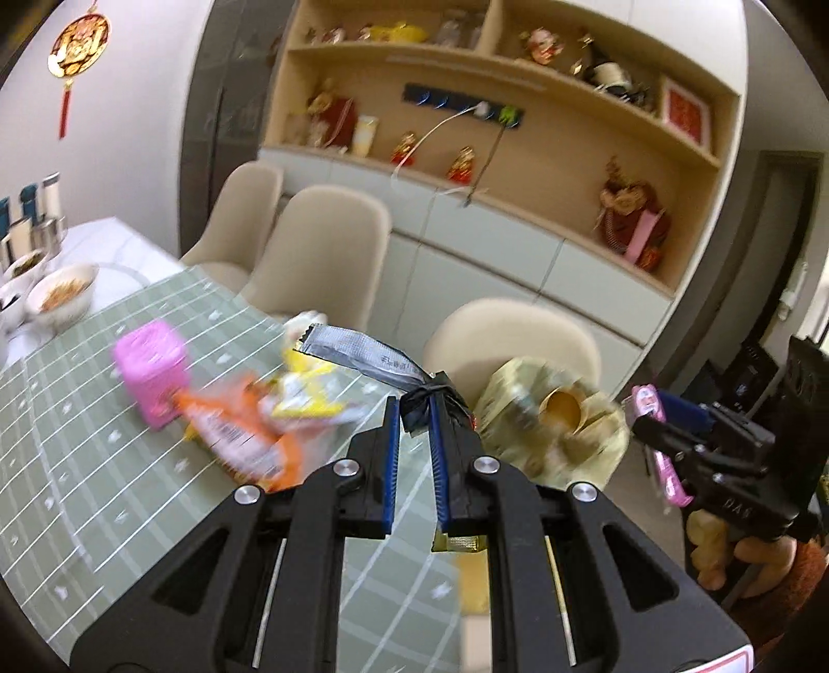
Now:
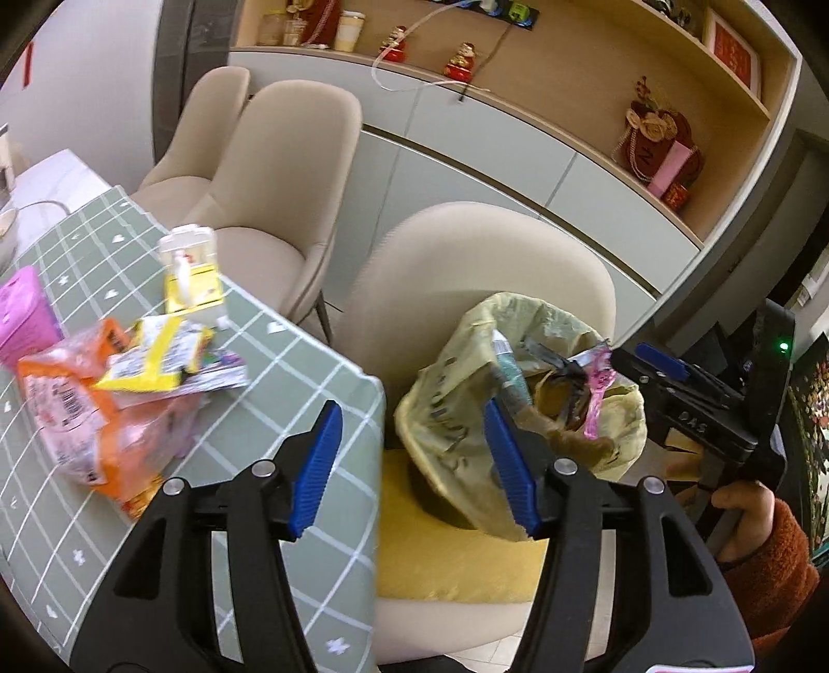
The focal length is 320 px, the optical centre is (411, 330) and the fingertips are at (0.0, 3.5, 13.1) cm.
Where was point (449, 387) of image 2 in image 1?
[490, 419]
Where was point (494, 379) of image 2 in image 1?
[519, 409]
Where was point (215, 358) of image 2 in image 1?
[344, 402]
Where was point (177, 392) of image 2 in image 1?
[328, 421]
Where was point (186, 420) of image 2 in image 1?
[326, 441]
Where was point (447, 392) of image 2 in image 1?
[489, 422]
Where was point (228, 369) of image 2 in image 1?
[356, 409]
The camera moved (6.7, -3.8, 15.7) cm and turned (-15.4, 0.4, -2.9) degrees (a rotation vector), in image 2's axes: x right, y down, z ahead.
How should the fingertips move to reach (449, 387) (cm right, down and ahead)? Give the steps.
Same point in image 1: (490, 419)
Lens distortion: too large to triangulate
Depth ≈ 27.8 cm
Right of the camera = (x - centre x) * depth / focal length = (449 - 411) * 27.8 / 320 = 3.3 cm
Down from the camera = (y - centre y) * depth / focal length = (387 - 330) * 27.8 / 320 = 5.0 cm
Offset = (right, down, depth) - fingertips = (3.3, 5.0, 27.8) - (0.0, 3.5, 13.1) = (3.3, 1.5, 14.7) cm
If I closed now, would that point be between the fingertips? no
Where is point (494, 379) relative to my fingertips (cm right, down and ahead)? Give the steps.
Same point in image 1: (519, 409)
Lens distortion: too large to triangulate
Depth ≈ 24.6 cm
Right of the camera ≈ 6.6 cm
Down from the camera ≈ 3.9 cm
Offset = (right, down, depth) - fingertips = (6.6, 3.9, 24.6) - (0.0, 3.5, 13.1) = (6.6, 0.4, 11.5) cm
If I closed now, would that point be between the fingertips? no
